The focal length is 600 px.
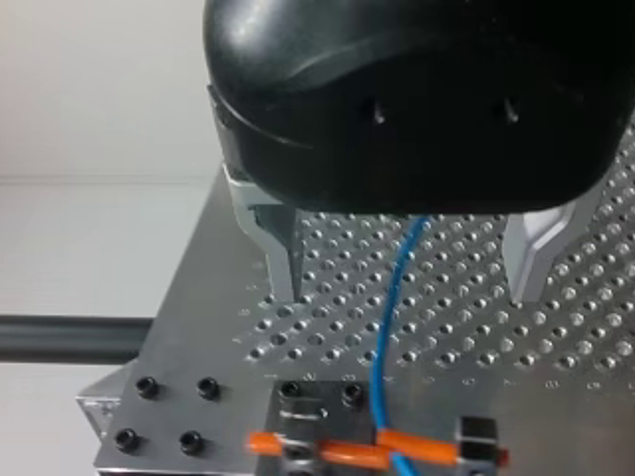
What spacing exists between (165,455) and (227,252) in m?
0.141

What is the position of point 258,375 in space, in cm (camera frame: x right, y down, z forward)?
(-3.0, 7.0, 30.8)

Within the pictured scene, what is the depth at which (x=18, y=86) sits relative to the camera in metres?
1.535

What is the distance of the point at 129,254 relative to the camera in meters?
1.471

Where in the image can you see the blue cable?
(383, 338)

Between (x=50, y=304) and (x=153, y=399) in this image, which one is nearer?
(x=153, y=399)

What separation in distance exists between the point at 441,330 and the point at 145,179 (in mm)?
1460

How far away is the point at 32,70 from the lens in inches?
59.15

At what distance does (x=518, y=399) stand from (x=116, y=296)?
1.211m

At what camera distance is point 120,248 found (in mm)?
1491

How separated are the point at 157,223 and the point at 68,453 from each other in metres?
0.623

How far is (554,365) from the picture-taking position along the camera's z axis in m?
0.299

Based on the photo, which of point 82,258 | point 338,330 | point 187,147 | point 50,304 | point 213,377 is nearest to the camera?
point 213,377

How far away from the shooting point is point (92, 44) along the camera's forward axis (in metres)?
1.439

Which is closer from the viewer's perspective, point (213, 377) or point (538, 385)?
point (538, 385)

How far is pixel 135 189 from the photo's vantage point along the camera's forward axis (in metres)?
1.679

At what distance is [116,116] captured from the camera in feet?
5.109

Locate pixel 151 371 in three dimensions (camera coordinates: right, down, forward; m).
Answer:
(-0.085, 0.069, 0.316)
